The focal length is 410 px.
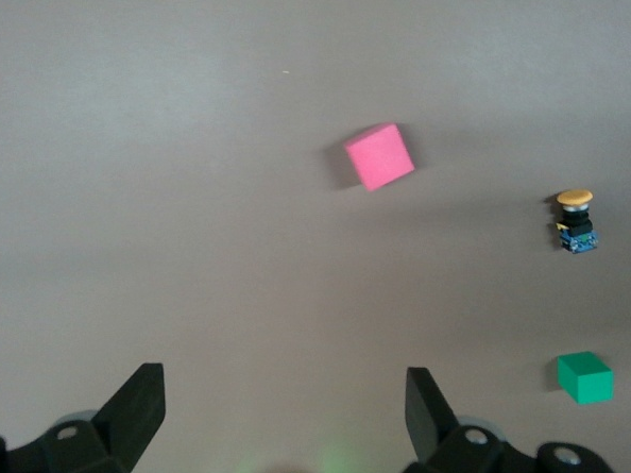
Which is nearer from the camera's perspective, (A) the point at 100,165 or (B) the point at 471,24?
(B) the point at 471,24

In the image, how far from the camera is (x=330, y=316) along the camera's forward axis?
0.603 meters

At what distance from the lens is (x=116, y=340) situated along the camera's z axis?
0.610 m

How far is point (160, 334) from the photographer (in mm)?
608

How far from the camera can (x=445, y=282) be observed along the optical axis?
0.590 meters

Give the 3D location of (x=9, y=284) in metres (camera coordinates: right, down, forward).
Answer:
(-0.440, 0.069, 0.581)

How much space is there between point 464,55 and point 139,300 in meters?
0.546

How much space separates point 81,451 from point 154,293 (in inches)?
20.63

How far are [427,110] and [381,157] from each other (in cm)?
10.2

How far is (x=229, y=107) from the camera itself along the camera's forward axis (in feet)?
1.695

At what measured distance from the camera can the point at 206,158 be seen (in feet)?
1.755

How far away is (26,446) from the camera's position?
103 mm

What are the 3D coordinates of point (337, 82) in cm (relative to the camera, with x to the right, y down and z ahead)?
(2.7, -19.1, 51.0)

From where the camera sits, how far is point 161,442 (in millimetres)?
666

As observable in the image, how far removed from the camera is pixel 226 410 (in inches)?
25.54

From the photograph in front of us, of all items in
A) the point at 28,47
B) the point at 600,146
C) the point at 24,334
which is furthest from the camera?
the point at 24,334

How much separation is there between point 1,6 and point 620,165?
0.800 meters

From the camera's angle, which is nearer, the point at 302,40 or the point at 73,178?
the point at 302,40

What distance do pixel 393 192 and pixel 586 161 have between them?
10.18 inches

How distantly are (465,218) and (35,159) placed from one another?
579 mm

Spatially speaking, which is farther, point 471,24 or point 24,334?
point 24,334

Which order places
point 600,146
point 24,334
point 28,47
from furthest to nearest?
point 24,334 > point 600,146 > point 28,47

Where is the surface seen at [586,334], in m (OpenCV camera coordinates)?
(0.408, 0.147, 0.619)
